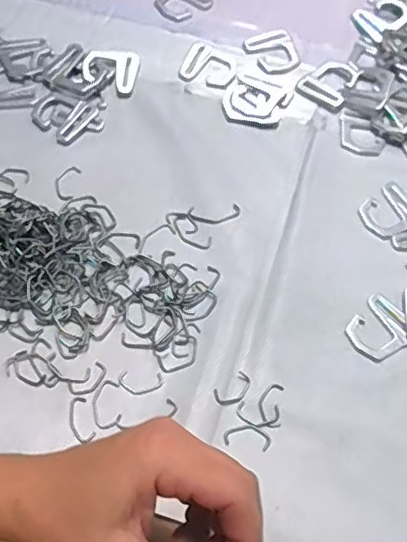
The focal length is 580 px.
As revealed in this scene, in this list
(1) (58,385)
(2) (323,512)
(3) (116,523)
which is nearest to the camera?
(3) (116,523)

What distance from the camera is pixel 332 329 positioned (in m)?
0.459

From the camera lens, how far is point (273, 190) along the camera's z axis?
52.4cm

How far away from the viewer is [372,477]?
40.2cm

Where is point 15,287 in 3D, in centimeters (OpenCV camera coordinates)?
(-15.0, 1.5, 45.8)

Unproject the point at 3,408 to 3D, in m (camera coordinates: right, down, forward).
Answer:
(-0.147, 0.101, 0.410)

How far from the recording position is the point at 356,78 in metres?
0.587

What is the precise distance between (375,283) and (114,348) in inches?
8.60

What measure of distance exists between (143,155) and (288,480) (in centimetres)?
30.8

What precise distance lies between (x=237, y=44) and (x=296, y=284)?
0.897 ft

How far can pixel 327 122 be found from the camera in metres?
0.565

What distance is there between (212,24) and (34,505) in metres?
0.528

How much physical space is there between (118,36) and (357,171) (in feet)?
0.884

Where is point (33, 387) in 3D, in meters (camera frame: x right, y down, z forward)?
(-0.128, 0.088, 0.423)

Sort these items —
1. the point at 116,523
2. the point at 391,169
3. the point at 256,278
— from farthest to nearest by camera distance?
the point at 391,169, the point at 256,278, the point at 116,523

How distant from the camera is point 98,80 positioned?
573mm

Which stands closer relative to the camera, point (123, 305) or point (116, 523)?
point (116, 523)

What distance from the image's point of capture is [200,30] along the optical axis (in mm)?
623

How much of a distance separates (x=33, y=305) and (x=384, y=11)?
46.6cm

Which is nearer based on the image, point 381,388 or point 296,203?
point 381,388

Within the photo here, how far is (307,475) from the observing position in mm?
399

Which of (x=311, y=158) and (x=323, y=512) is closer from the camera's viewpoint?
(x=323, y=512)

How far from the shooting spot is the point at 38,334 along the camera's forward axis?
44.4 centimetres
